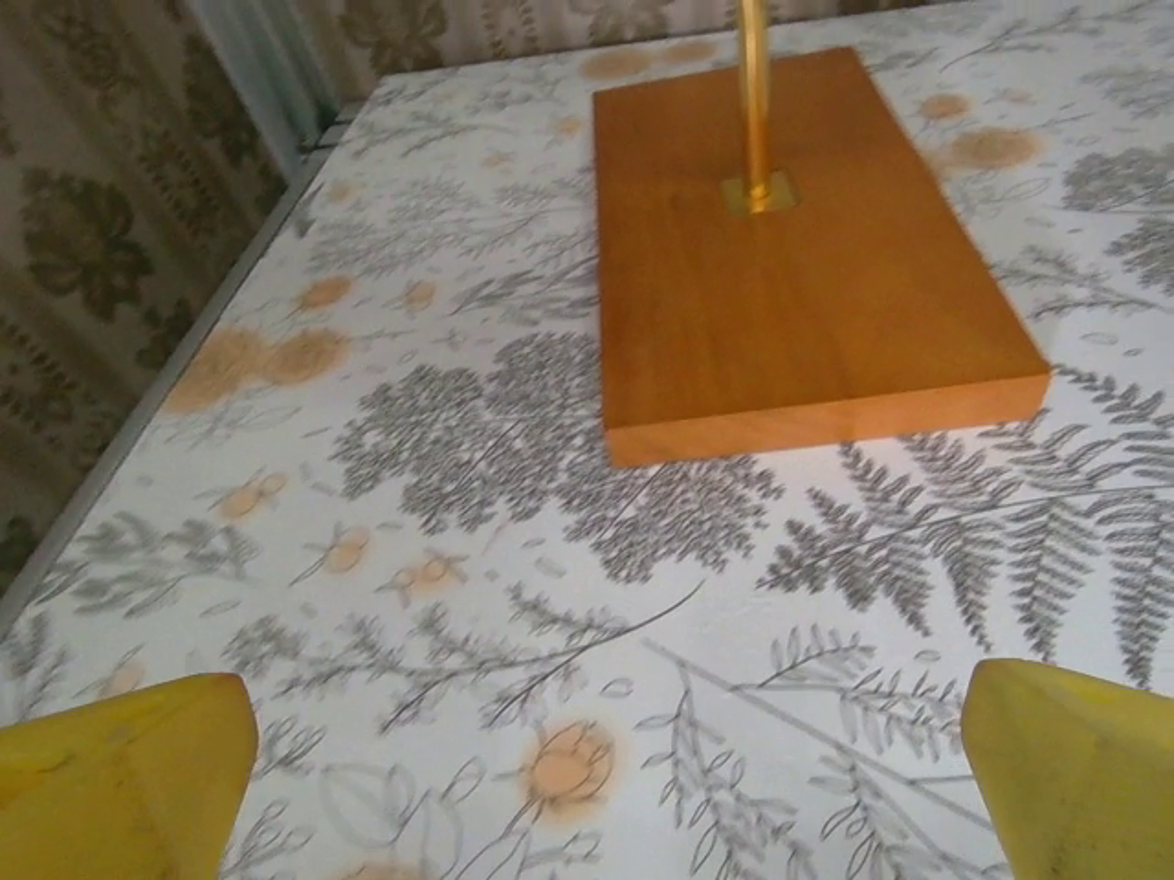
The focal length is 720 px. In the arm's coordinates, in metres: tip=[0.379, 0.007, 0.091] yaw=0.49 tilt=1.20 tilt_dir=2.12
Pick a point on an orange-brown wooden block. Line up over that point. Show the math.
Orange-brown wooden block: at (789, 257)
Going straight down, the gripper lands at: (664, 846)
Error right in the picture ≈ 0.056 m
Error up in the picture ≈ 0.164 m
Picture right, in the arm's axes = (cos(yaw), sin(yaw)) = (cos(0.49), sin(0.49)) = (0.882, 0.471)
Picture up, in the arm's axes = (-sin(yaw), cos(yaw)) = (-0.471, 0.882)
Move = error right × picture right + error up × picture up = 0.056 × (0.882, 0.471) + 0.164 × (-0.471, 0.882) = (-0.028, 0.171) m
Target = tip + move = (0.379, 0.007) + (-0.028, 0.171) = (0.351, 0.178) m
Length of the move = √((-0.028)² + 0.171²) = 0.173 m
Lined up before the move (within 0.02 m)? 0.173 ≥ 0.02, so no
